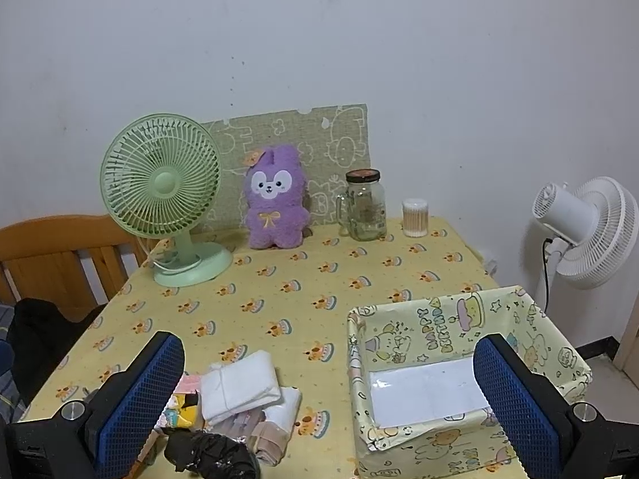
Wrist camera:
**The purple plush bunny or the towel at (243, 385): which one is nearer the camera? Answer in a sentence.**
Pretty sure it's the towel.

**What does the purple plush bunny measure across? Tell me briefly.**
Somewhere near 4.8 in.

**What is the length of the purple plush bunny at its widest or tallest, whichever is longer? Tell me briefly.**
Estimated 8.7 in.

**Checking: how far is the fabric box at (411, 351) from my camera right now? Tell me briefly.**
14.1 in.

